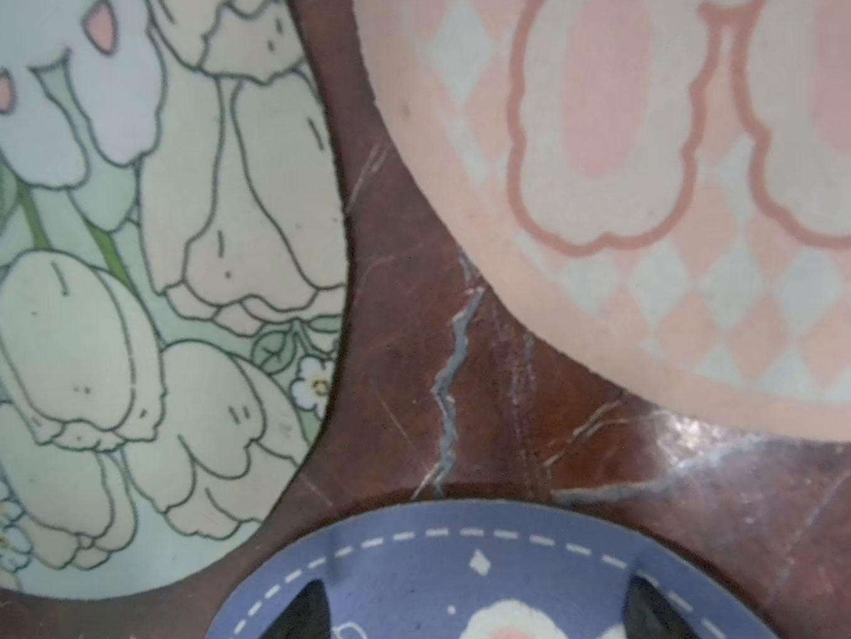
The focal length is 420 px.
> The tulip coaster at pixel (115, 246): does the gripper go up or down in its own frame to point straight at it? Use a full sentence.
For pointing at the tulip coaster at pixel (115, 246), the required vertical shift in the end effector's frame is up.
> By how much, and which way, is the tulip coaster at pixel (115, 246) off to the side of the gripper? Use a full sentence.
Centering the tool tip on the tulip coaster at pixel (115, 246) calls for a sideways translation of 3.0 inches left.
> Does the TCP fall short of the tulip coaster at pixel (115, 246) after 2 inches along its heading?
No.
